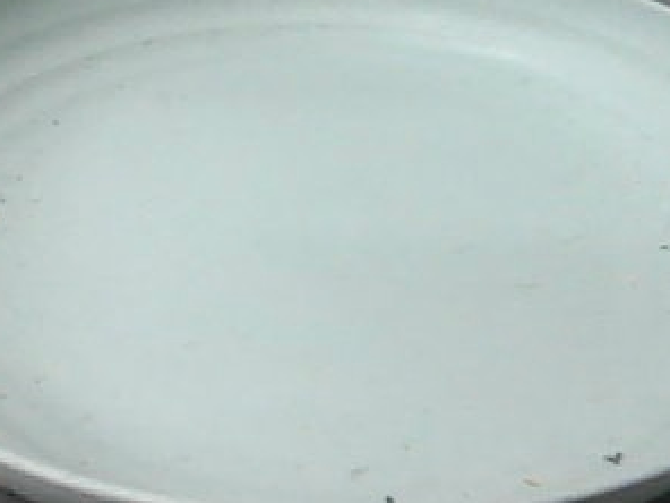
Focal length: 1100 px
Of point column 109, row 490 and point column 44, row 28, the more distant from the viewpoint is point column 44, row 28.
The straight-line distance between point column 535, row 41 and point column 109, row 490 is 0.18 meters.
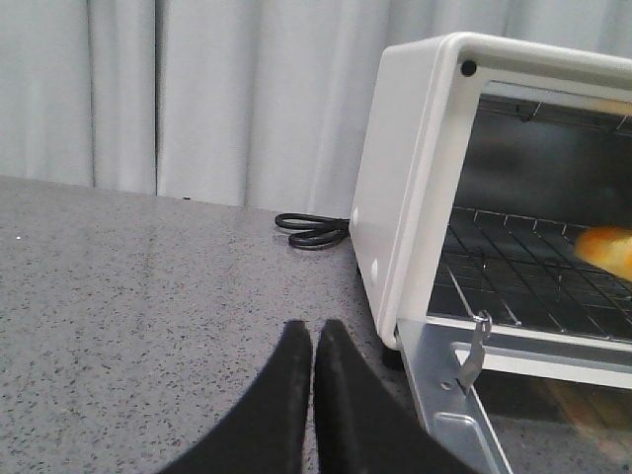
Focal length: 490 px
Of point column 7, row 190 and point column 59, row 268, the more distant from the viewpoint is point column 7, row 190.
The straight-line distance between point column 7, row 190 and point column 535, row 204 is 0.57 meters.
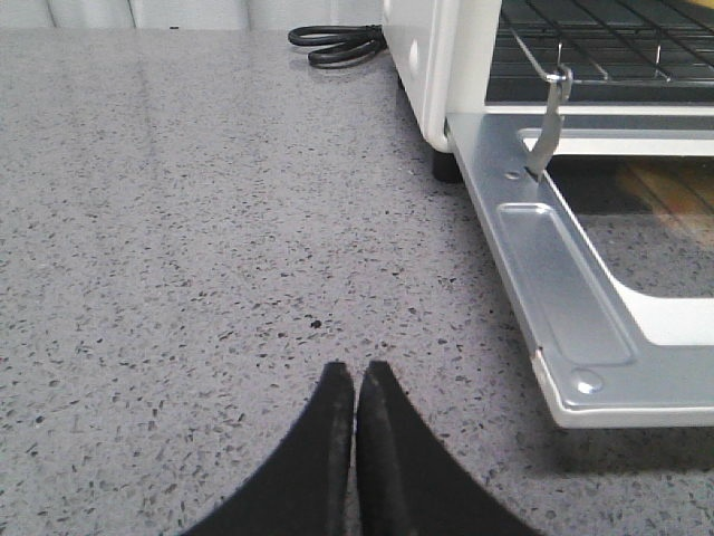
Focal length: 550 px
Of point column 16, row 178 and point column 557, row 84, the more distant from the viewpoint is point column 16, row 178.
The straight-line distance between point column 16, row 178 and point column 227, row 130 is 0.12 meters.
